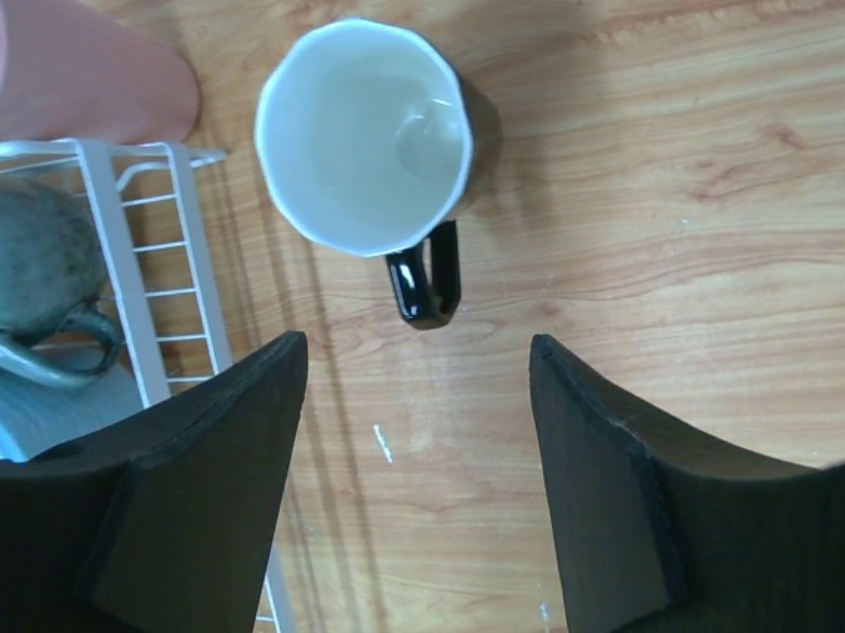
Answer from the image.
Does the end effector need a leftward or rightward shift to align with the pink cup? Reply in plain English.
From what I can see, left.
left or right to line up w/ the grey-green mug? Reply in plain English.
It's left for the grey-green mug.
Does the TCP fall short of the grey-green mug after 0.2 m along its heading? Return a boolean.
False
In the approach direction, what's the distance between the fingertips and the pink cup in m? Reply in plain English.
Around 0.142 m forward.
